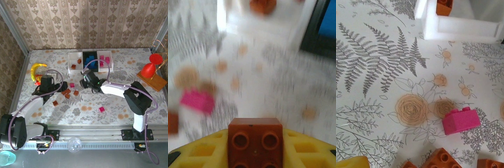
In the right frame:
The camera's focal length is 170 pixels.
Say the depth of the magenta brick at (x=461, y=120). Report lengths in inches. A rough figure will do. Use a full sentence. The range from the camera to the magenta brick at (x=461, y=120) is 7 in.
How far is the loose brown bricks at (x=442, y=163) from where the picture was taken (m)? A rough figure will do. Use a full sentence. The distance between the lens and the loose brown bricks at (x=442, y=163) is 0.18 m.
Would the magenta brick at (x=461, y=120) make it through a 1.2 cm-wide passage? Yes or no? No.
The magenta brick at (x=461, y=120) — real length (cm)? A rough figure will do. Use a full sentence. The longest visible dimension of the magenta brick at (x=461, y=120) is 4 cm.
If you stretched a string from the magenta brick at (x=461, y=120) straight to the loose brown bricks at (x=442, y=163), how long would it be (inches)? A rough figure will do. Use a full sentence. The segment joining the magenta brick at (x=461, y=120) and the loose brown bricks at (x=442, y=163) has a length of 2 in.
